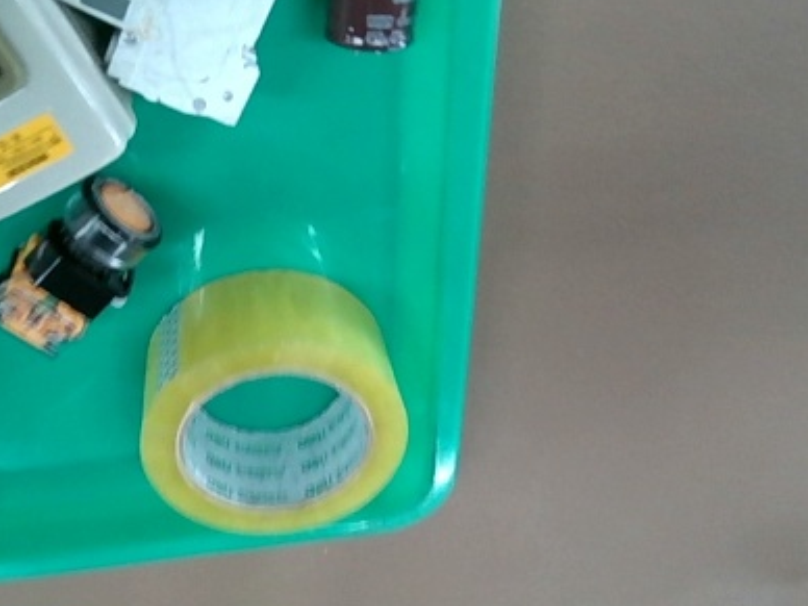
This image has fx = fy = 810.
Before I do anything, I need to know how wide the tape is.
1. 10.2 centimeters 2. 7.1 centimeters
1
